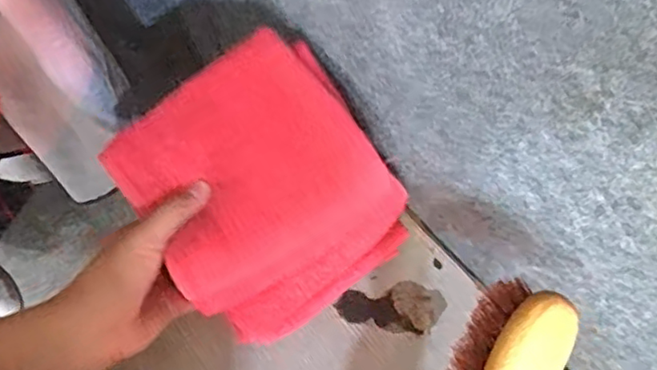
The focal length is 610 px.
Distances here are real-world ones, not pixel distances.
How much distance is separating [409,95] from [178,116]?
15.4cm

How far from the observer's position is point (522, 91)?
0.275 metres

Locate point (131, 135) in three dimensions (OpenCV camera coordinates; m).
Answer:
(-0.131, -0.033, 0.407)

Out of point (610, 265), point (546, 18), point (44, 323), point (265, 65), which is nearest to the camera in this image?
point (546, 18)

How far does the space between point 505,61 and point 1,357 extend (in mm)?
308

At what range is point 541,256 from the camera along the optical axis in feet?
1.181

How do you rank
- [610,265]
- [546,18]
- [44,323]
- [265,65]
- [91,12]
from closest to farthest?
[546,18] < [610,265] < [44,323] < [265,65] < [91,12]

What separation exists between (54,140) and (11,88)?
0.075 metres

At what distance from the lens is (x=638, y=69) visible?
215 millimetres

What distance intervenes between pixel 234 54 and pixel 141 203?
0.378ft

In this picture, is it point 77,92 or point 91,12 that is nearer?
point 77,92

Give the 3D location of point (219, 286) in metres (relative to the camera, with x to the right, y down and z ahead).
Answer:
(-0.067, 0.063, 0.381)

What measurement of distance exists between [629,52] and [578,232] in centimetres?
12.3

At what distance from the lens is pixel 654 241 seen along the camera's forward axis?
26.7 centimetres

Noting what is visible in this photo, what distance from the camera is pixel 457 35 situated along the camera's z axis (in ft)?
0.946

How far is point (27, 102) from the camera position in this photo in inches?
18.99

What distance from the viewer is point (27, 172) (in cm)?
61.3

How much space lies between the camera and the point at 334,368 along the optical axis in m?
0.445

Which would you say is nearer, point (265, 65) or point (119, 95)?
point (265, 65)

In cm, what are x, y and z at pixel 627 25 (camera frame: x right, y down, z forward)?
(10.1, -5.4, 20.7)

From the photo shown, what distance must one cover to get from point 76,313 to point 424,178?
237 mm

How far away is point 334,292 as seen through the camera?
1.447 feet
